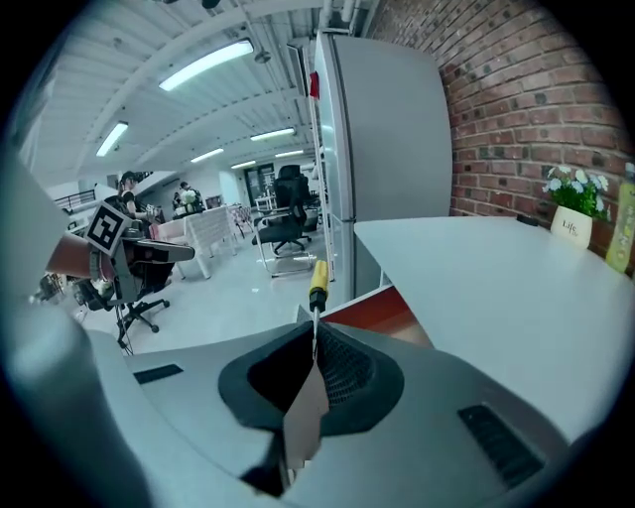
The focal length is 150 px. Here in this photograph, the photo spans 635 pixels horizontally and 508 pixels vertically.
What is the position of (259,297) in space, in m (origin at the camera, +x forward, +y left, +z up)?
(1.251, 0.513, -0.417)

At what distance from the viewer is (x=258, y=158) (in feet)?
12.312

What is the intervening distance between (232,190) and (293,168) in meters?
3.521

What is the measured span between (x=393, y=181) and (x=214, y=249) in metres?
3.090

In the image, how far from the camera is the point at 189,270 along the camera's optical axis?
1.876m

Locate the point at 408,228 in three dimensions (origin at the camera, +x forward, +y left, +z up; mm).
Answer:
(248, -166, 40)

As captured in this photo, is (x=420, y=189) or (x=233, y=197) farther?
(x=233, y=197)

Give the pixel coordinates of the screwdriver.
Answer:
[317, 283]

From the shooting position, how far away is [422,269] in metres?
0.137

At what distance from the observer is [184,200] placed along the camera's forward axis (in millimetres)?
1335

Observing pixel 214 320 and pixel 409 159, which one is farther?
pixel 214 320

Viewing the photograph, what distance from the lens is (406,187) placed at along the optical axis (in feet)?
1.737

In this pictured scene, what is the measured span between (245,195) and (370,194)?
465.0 cm

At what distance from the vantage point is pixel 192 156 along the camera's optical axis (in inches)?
138.98

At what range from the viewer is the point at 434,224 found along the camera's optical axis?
0.839 feet

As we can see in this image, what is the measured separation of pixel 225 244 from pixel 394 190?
316.6 cm

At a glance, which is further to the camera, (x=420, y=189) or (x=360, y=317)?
(x=420, y=189)

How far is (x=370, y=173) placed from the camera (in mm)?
510
